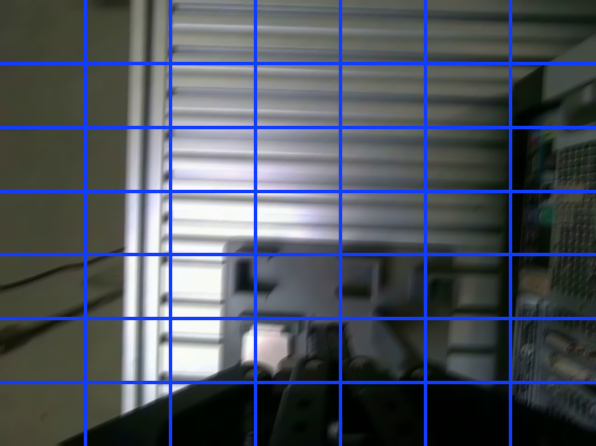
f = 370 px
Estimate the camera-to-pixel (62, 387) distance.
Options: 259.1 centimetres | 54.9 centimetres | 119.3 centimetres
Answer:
119.3 centimetres
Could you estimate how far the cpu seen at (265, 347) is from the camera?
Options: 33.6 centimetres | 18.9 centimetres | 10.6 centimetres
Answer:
33.6 centimetres
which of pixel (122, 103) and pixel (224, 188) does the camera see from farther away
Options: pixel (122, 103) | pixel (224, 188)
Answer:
pixel (122, 103)
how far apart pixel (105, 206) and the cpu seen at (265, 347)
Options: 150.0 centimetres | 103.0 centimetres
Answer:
103.0 centimetres
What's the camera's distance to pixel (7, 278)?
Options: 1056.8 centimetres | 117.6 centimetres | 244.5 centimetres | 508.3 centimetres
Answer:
117.6 centimetres
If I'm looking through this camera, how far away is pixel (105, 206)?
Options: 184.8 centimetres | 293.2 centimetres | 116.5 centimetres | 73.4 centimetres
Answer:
116.5 centimetres
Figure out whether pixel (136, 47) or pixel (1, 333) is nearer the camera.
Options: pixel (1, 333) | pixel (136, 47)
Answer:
pixel (136, 47)
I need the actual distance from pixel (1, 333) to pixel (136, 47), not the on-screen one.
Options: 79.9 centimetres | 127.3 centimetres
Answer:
127.3 centimetres
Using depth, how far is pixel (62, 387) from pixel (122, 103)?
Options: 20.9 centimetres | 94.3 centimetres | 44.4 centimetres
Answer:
94.3 centimetres
